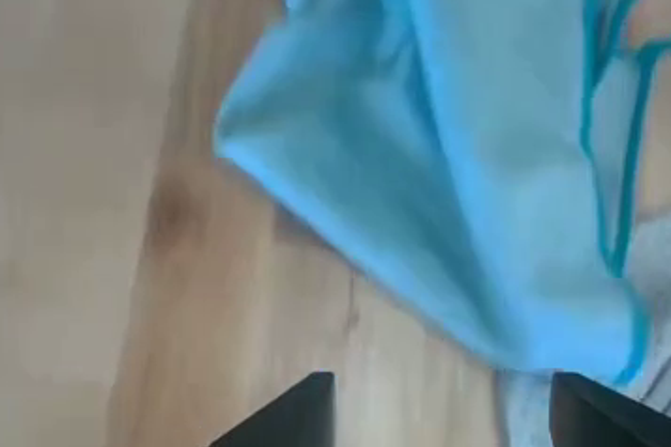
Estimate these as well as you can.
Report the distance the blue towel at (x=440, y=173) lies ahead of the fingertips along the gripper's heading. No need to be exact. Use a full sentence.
Along the gripper's pointing direction, the blue towel at (x=440, y=173) lies ahead of the fingertips by 15 centimetres.
